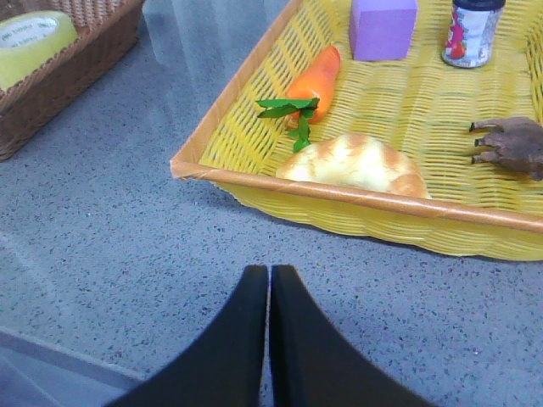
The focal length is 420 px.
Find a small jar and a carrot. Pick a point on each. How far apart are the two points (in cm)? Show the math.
Small jar: pixel (476, 17), depth ≈ 40.3 cm
Carrot: pixel (316, 82), depth ≈ 38.0 cm
Gap across the image ≈ 17.0 cm
Depth gap = 40.3 − 38.0 = 2.3 cm
Straight-line distance = √(gap across the image² + depth gap²) = √(17.0² + 2.3²) = 17.2 cm
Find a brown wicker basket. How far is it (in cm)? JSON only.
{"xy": [106, 23], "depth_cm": 46.9}
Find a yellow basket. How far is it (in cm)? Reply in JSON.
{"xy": [419, 103], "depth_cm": 41.1}
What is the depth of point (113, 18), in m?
0.478
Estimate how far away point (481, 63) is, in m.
0.436
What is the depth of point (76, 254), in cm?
32.4
